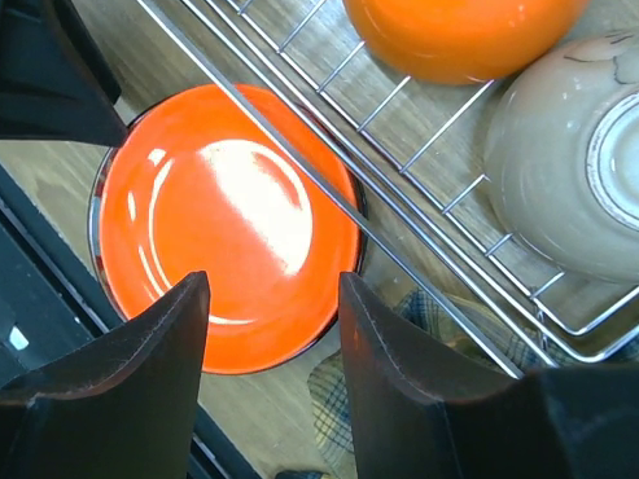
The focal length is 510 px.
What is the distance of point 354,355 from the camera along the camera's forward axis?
0.377 feet

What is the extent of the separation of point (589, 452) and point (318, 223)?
0.786 ft

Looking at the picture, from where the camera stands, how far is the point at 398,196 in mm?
283

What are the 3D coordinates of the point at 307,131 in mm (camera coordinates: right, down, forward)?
(-6, -55, 255)

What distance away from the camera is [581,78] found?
0.20 m

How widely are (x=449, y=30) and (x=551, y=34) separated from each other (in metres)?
0.05

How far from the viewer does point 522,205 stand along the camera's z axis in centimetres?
22.2

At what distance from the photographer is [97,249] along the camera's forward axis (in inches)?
11.25

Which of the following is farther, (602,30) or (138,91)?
(138,91)

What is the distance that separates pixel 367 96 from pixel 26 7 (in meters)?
0.17

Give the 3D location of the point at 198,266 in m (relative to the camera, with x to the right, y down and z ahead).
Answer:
(-0.070, 0.015, 0.291)

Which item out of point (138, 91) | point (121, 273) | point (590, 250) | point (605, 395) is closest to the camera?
point (605, 395)

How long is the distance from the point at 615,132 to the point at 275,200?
161 mm

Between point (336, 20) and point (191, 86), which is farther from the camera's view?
point (191, 86)

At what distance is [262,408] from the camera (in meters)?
0.33

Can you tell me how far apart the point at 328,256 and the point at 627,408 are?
9.29 inches

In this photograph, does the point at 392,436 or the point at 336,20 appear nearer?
the point at 392,436

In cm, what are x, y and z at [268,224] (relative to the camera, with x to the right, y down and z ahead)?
(-2.8, -0.8, 28.1)

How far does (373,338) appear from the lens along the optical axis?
0.10m

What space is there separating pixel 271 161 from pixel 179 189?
0.06 meters

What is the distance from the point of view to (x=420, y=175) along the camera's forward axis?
11.13 inches

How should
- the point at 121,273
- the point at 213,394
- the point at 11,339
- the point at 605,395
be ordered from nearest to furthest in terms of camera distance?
the point at 605,395 → the point at 121,273 → the point at 213,394 → the point at 11,339

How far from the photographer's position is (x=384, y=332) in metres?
0.10
